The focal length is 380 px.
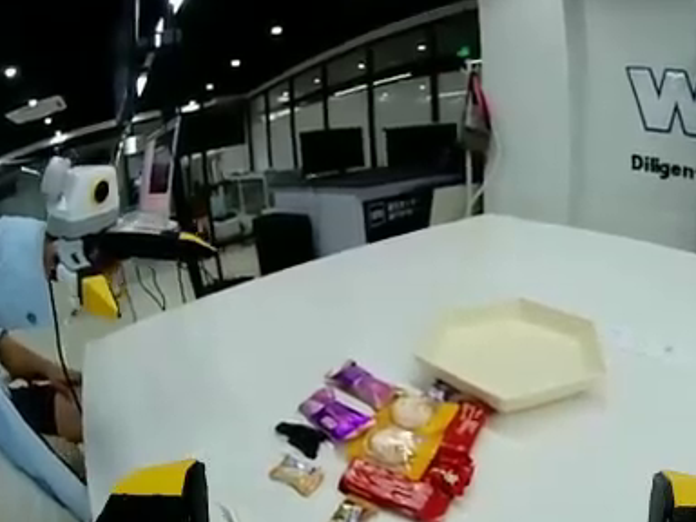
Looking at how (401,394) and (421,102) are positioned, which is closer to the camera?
(401,394)

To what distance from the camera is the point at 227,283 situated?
295.2 cm

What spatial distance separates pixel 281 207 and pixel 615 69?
9.017 ft

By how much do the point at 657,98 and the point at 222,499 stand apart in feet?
9.32

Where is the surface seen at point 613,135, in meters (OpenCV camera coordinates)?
(1.738, -0.922, 2.044)

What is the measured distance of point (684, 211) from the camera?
1742 mm

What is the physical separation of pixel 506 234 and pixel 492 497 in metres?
0.83

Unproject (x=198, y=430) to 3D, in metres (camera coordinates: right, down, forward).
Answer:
(-0.162, 0.167, 0.348)

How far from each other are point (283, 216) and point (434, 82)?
217.6 centimetres

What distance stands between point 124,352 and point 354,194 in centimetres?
196.7

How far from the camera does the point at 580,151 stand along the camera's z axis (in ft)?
7.27

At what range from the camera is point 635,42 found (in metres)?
1.73

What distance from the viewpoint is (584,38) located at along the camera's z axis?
6.569ft

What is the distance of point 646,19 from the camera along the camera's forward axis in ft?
5.26

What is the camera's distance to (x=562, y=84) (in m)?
2.04

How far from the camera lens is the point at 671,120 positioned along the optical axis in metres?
1.69

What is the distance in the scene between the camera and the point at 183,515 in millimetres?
72

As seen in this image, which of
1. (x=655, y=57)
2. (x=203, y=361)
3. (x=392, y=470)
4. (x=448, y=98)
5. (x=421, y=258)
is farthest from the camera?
(x=448, y=98)

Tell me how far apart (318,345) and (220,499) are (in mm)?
260

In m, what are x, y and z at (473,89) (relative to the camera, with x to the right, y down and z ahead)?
(0.848, -1.260, 2.462)

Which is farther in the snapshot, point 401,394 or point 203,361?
point 203,361

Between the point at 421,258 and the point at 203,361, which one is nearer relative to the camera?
the point at 203,361

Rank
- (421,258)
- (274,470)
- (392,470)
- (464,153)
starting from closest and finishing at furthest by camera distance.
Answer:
(392,470) → (274,470) → (421,258) → (464,153)
